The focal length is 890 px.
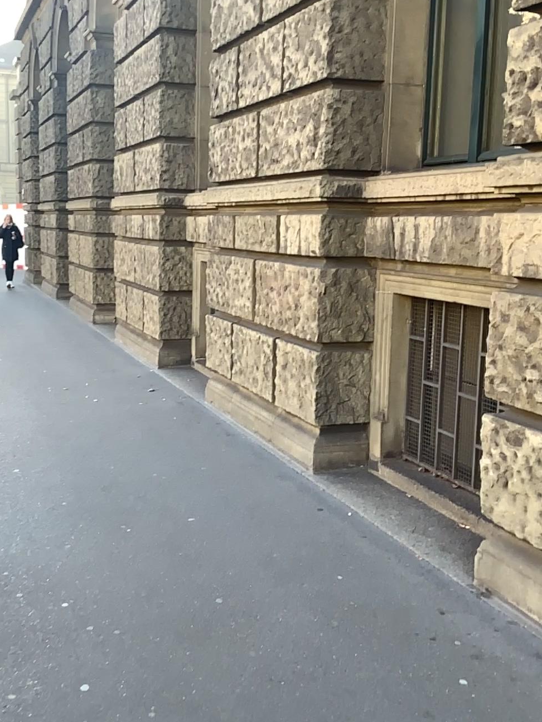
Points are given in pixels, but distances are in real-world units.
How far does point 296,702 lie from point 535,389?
4.83 feet

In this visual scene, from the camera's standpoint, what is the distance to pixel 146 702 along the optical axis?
278 cm

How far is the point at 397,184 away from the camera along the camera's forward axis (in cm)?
481

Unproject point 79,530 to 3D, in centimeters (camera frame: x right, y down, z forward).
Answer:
(-93, 83, 428)

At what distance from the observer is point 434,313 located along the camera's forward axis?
193 inches

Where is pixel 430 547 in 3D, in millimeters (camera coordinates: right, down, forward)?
(751, 880, 4253)

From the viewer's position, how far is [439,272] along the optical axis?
4.57m

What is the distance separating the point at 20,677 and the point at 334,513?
7.23ft

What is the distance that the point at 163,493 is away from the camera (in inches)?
194

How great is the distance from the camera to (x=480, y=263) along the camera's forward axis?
4030 millimetres

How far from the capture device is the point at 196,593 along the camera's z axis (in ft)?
11.9

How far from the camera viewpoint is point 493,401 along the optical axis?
12.2 ft

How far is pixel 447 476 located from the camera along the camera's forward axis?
16.2 feet

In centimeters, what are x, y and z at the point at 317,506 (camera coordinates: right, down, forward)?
(26, 79, 490)
